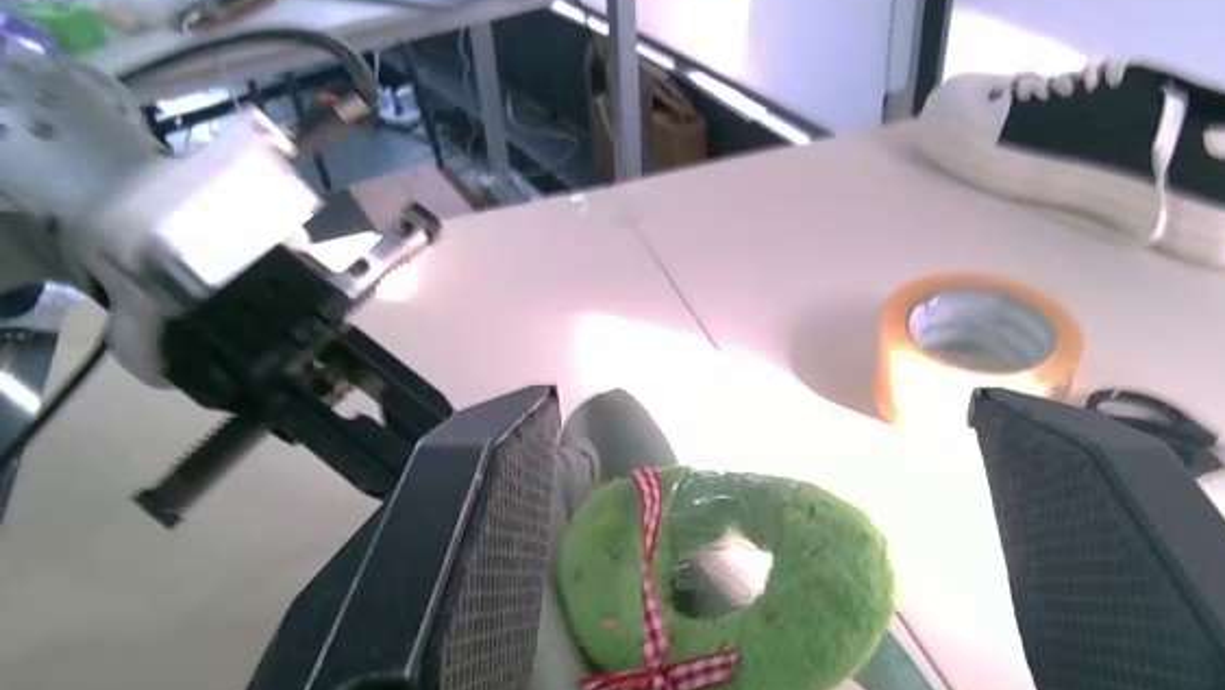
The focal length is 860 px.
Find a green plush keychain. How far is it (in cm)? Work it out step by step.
Location: (756, 660)
Edges: (559, 581), (893, 610)
Size in the image = √((893 − 559)² + (610 − 581)²) = 335 px
Physical size ≈ 7.3 cm
Distance from the camera = focal length × physical size / size in the image = 860 × 7.3 / 335 = 18.7 cm
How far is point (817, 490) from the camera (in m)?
0.192
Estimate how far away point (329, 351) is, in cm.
24.7
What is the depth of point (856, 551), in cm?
18.0
